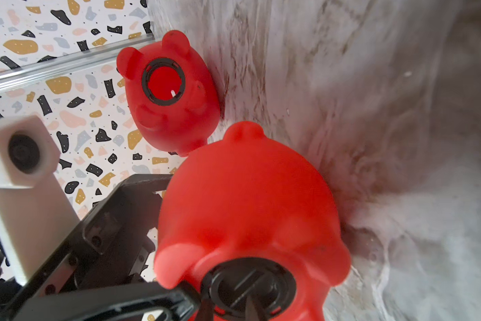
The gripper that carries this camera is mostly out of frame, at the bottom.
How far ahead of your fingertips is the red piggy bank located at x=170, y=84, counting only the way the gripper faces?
The red piggy bank located at x=170, y=84: 19.1 centimeters.
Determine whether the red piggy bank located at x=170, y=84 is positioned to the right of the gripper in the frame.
no
